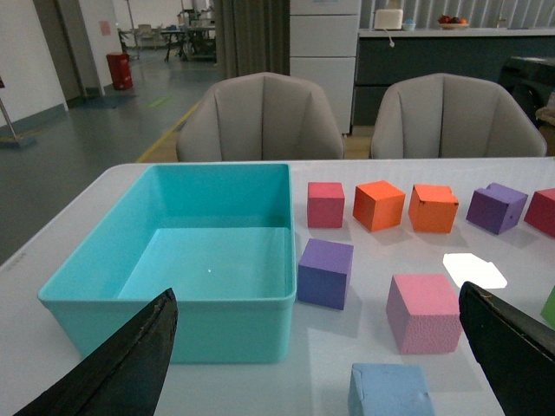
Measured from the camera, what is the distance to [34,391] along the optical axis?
1.115 feet

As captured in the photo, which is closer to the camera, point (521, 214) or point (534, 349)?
point (534, 349)

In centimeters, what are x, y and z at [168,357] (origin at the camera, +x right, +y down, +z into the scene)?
(-2.9, 3.9, 9.3)

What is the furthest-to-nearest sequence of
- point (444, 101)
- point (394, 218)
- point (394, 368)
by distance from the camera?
point (444, 101) → point (394, 218) → point (394, 368)

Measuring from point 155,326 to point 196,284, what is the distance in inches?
15.57

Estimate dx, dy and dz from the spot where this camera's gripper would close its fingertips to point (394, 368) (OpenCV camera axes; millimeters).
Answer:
(87, 107, 181)

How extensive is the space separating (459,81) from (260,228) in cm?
80.3

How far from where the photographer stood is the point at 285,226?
585 millimetres

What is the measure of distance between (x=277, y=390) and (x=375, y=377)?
0.106 meters

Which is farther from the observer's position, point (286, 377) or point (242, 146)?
point (242, 146)

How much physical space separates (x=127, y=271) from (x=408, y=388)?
37.5cm

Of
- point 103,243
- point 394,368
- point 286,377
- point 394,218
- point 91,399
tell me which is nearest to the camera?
point 91,399

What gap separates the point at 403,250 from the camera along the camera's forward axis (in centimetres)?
52.6

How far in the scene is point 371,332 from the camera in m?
0.393

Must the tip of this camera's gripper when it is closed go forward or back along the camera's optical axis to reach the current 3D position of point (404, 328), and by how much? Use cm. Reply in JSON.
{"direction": "forward", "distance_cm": 24.9}

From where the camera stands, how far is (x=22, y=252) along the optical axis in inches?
21.27

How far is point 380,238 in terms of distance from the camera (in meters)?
0.557

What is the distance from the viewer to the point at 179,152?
977 millimetres

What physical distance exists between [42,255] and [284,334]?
430 mm

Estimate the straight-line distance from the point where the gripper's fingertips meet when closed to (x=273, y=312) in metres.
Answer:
0.214

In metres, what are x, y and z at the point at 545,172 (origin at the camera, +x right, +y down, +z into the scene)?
(0.608, -0.091, 0.776)

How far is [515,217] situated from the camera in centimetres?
56.1

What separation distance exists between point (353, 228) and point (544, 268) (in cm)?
27.4

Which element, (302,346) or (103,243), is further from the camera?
(103,243)

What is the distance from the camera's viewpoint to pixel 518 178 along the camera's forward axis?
750 mm

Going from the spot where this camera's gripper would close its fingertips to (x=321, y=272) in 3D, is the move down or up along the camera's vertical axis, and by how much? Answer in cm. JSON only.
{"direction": "down", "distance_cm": 4.7}

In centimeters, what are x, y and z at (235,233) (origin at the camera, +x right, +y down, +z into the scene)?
(-6.9, 3.4, 57.2)
